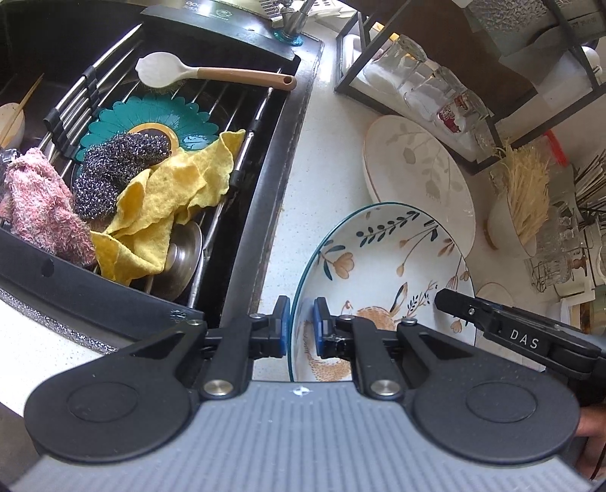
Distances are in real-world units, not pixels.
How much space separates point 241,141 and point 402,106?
0.802 ft

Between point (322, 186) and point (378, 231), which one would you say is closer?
point (378, 231)

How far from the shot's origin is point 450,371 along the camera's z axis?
0.200 ft

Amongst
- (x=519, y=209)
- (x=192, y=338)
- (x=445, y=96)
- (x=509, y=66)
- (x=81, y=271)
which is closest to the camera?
(x=192, y=338)

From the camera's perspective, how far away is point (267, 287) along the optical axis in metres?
0.211

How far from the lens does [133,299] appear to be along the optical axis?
163 millimetres

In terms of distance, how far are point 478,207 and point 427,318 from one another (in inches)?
11.43

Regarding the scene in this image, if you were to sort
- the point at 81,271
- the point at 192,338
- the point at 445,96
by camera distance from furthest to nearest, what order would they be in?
the point at 445,96
the point at 81,271
the point at 192,338

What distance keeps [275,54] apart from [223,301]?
0.300 m

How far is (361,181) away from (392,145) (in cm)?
7.5

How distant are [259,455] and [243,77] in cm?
33.1

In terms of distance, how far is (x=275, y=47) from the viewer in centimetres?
31.0

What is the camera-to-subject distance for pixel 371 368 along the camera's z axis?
6.8 cm

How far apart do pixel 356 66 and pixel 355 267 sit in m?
0.239

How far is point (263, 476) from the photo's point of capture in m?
0.035

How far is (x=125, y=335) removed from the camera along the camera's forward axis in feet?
0.502

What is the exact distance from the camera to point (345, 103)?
323mm

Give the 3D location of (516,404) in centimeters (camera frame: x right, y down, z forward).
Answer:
(5.0, 3.9, 4.3)

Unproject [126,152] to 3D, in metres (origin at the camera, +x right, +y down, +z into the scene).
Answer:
(-0.173, -0.084, 0.230)

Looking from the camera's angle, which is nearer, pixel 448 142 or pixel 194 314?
pixel 194 314

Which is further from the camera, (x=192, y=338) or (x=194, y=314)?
(x=194, y=314)

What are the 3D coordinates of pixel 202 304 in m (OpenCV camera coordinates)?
(-0.078, 0.052, 0.208)

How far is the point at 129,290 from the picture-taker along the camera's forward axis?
0.537 feet
